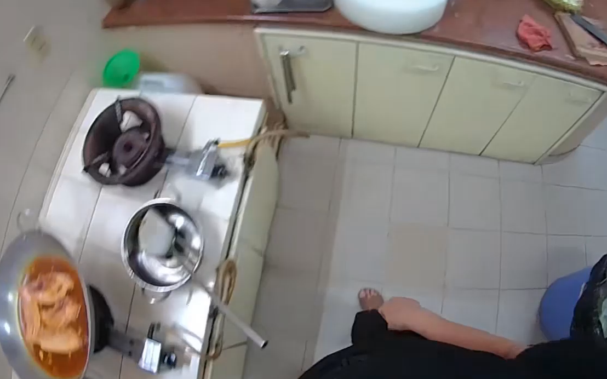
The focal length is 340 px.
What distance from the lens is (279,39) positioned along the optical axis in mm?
1127

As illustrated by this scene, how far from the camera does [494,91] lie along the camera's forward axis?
1118 mm

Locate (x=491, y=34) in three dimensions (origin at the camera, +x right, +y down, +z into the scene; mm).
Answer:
(649, -524, 944)

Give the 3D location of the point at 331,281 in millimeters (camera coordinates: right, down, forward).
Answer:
(123, 418, 1492)

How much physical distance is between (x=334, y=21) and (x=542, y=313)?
157.3 cm

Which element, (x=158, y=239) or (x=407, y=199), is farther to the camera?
(x=407, y=199)

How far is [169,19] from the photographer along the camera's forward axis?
116.0cm

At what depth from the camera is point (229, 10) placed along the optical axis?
1.175 metres

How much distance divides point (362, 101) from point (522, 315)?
1.284 meters

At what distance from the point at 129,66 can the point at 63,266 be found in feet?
3.095

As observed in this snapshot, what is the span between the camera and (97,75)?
3.952 feet

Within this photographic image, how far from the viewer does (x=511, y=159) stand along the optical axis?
1.543 metres

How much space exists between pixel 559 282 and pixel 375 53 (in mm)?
1308

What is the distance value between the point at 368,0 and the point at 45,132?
1.212 meters

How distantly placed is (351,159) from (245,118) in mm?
793

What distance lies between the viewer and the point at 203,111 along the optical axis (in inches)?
41.38

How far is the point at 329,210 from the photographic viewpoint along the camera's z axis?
5.393ft

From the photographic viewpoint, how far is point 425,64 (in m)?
1.074

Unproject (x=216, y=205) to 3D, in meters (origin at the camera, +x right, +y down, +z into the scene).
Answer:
(-0.248, 0.049, 0.944)
